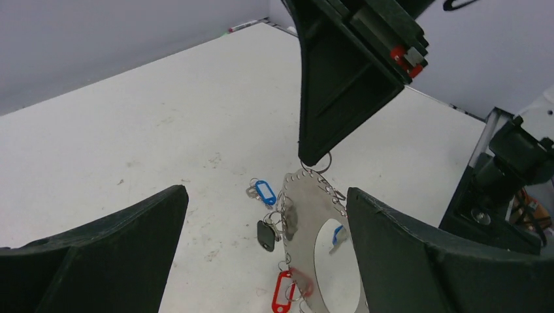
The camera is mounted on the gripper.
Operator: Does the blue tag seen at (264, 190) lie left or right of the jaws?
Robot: left
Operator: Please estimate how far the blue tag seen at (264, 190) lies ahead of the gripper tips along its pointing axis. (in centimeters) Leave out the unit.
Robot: 16.9
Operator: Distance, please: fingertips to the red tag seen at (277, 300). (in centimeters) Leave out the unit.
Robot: 24.9
